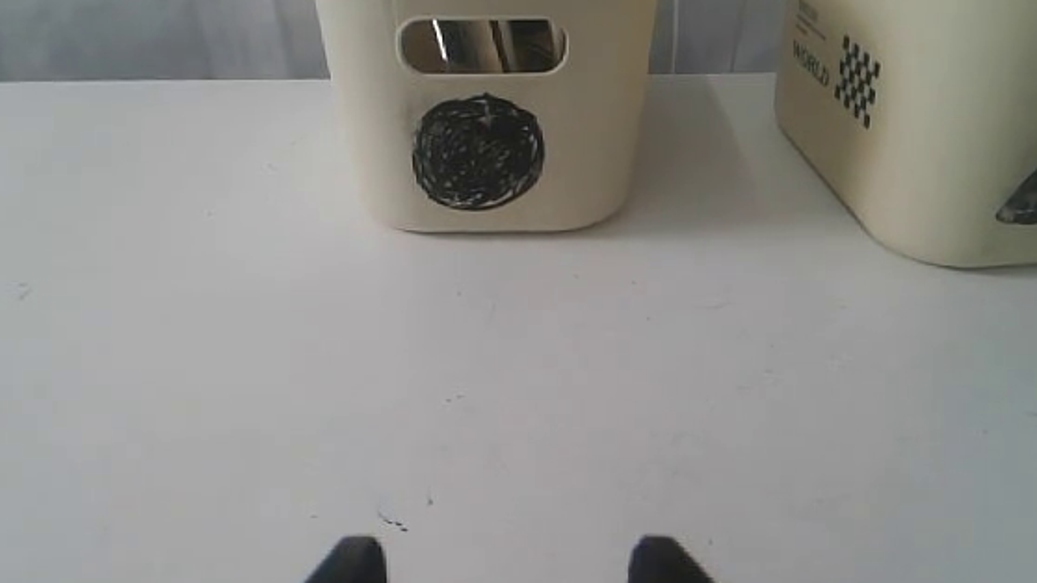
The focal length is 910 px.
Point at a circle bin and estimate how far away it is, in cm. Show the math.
Location: (458, 153)
Opposite edges: (335, 92), (643, 92)
Span in the image = 643 − 335 = 308 px
Actual span ≈ 15.6 cm
Depth = focal length × actual span ÷ span in the image = 910 × 15.6 ÷ 308 = 46.1 cm
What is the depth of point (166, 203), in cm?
54.4
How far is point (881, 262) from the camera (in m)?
0.47
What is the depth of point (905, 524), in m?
0.33
